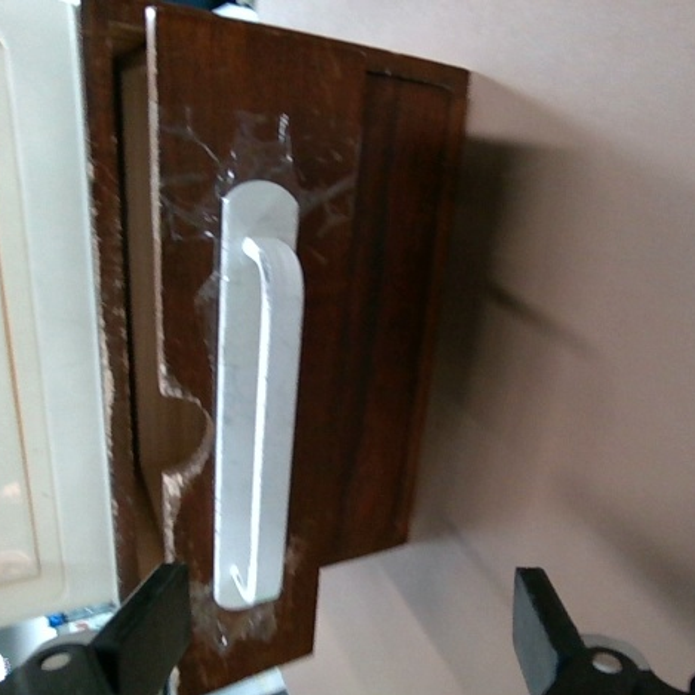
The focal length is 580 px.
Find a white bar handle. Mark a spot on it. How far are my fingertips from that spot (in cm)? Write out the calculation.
Where the fingertips would meet: pixel (346, 548), depth ≈ 16.3 cm
White bar handle: pixel (258, 402), depth ≈ 22.9 cm
Ahead = object depth - fingertip depth = 22.9 - 16.3 = 6.6 cm
Right of the fingertips ≈ -4.0 cm
Down from the fingertips ≈ -3.7 cm
Distance = √(ahead² + right² + down²) = √(6.6² + (-4.0)² + (-3.7)²) = 8.6 cm
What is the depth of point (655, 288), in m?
0.250
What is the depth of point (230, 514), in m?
0.268
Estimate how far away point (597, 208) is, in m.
0.273
